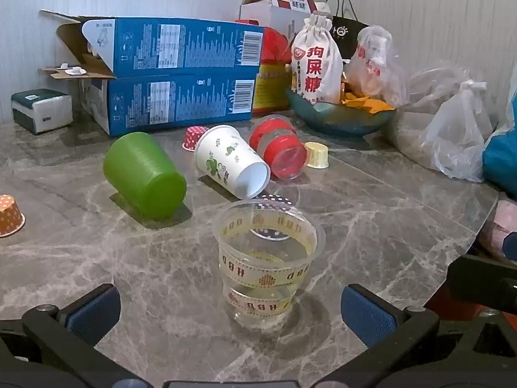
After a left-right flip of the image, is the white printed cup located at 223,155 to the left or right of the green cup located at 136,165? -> left
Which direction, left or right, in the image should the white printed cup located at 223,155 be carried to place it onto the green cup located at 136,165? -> left
